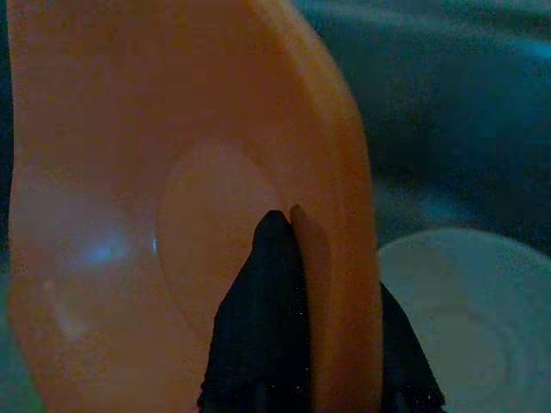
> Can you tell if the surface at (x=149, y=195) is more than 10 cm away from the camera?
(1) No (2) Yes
2
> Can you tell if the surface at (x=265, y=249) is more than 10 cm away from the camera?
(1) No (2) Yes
1
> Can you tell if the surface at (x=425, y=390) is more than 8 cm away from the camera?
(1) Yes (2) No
2
